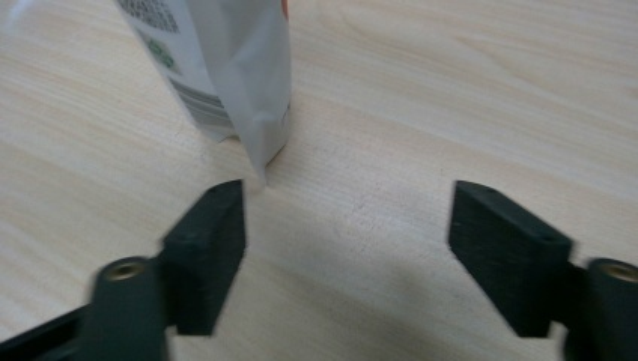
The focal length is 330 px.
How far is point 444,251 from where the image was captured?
0.125 metres

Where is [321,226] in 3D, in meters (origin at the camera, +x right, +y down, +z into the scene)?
(0.001, 0.018, 0.130)

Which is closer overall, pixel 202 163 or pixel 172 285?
pixel 172 285

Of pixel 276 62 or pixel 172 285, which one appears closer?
pixel 172 285

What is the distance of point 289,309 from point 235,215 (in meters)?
0.051

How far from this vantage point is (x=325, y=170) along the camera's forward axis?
142mm

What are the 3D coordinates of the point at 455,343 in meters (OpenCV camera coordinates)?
(0.046, 0.055, 0.110)

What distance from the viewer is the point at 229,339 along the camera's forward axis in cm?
11.1

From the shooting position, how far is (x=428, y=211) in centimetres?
13.3

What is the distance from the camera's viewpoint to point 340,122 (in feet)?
0.505

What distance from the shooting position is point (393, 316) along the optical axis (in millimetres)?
114

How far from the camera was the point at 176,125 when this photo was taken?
0.154 meters

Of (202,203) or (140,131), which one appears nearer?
(202,203)

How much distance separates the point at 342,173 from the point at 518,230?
80mm

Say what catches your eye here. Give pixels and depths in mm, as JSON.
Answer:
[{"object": "pouch", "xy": [226, 68], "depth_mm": 91}]

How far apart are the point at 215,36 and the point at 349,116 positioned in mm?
84

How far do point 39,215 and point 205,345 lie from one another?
89 mm

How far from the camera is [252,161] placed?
4.86 inches
